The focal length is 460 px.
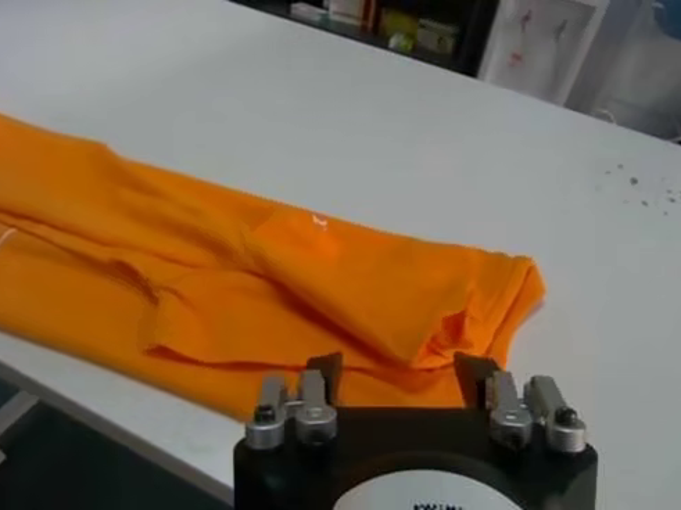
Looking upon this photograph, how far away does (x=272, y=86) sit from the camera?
0.527 m

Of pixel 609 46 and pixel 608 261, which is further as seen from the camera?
pixel 609 46

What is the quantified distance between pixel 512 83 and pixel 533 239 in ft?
4.255

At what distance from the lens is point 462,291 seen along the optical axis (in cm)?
30.6

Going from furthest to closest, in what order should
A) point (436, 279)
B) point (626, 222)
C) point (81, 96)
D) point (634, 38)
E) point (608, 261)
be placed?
point (634, 38)
point (81, 96)
point (626, 222)
point (608, 261)
point (436, 279)

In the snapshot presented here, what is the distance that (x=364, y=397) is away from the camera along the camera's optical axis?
0.252m

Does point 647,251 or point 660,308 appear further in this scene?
point 647,251

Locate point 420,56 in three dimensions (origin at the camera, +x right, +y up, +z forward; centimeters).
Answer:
(29.9, 73.5, 165.6)

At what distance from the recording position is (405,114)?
1.688 feet

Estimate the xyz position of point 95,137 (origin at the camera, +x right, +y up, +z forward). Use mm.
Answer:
(-210, 101, 407)

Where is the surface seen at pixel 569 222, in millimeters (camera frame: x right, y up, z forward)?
(208, 30, 396)

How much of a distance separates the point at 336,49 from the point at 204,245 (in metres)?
0.434

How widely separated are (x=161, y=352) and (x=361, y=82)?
426 mm

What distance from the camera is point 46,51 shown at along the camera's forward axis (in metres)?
0.518

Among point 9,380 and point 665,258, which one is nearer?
point 9,380

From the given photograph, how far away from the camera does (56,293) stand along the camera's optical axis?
28.2 centimetres

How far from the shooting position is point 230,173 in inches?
15.36

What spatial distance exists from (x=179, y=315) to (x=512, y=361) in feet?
0.674

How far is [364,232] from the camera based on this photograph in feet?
1.151

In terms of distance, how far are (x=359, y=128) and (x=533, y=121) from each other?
0.764 feet

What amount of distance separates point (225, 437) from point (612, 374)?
0.237m

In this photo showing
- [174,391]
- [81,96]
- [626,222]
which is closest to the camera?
[174,391]

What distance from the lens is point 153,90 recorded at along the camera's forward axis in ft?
1.582
